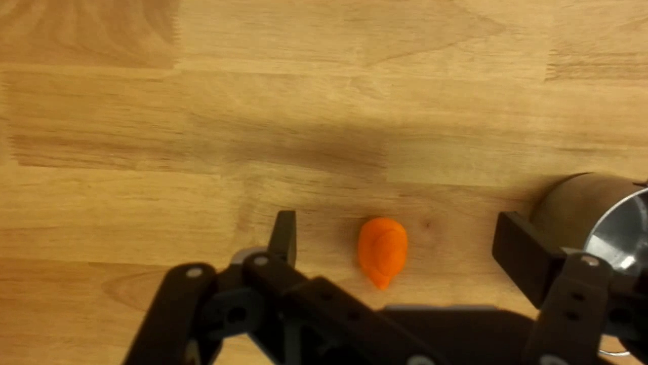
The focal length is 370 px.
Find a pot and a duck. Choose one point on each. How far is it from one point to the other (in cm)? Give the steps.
Pot: pixel (572, 208), depth: about 24.4 cm
Duck: pixel (383, 250), depth: about 26.6 cm
Offset in the image plane: about 12.4 cm
Depth offset = 26.6 - 24.4 = 2.2 cm
Distance = sqrt(offset in the image plane^2 + depth offset^2) = sqrt(12.4^2 + 2.2^2) = 12.6 cm
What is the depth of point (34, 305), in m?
0.312
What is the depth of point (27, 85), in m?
0.281
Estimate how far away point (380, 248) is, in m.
0.267
